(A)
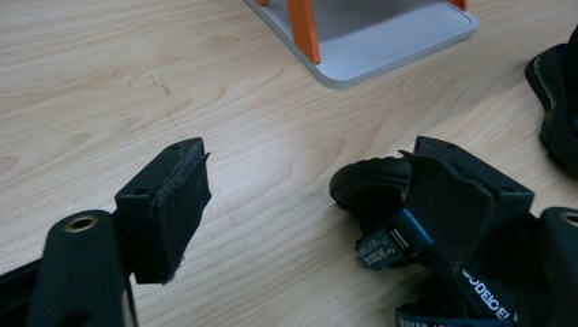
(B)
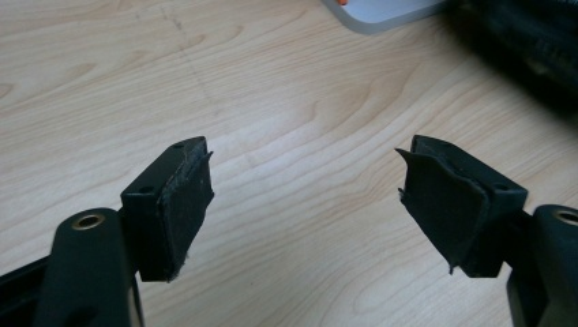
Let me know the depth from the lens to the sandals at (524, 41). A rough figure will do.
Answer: 24 cm
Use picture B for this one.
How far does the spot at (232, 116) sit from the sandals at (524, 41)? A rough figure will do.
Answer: 24 cm
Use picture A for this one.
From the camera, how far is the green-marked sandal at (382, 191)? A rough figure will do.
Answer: 17 cm
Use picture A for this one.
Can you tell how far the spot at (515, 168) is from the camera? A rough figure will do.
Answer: 27 cm
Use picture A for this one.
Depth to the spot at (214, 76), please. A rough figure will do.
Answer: 28 cm
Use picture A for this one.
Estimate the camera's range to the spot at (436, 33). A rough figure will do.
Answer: 35 cm
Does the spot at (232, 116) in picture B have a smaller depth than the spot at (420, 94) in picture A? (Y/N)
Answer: Y
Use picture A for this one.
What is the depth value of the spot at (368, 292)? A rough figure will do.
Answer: 19 cm
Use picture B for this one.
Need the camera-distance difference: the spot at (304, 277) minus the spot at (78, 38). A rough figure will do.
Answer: -6 cm
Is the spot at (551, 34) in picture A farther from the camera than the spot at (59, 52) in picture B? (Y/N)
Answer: Y
